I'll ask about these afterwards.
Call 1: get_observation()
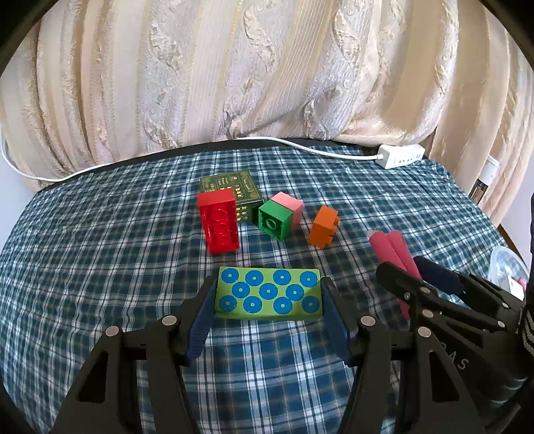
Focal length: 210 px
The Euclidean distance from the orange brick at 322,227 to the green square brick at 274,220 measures 49 millimetres.
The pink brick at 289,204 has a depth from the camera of 219 millimetres.
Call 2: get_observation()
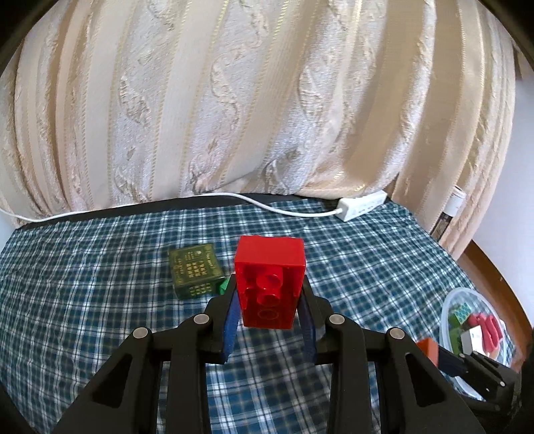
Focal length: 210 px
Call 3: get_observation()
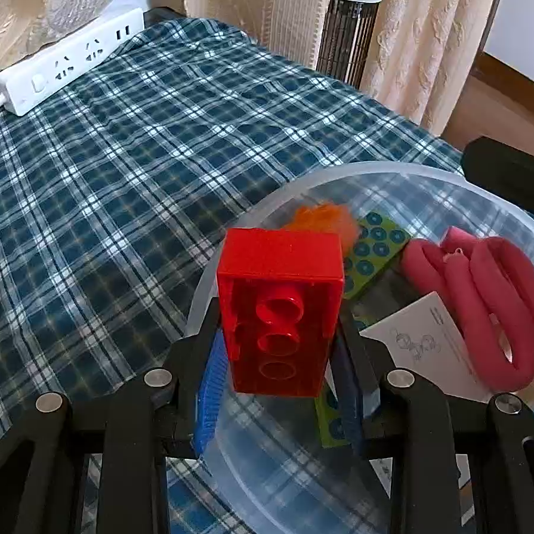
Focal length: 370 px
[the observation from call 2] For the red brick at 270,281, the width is 32 millimetres.
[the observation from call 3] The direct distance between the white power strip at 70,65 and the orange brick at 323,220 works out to 312 millimetres.
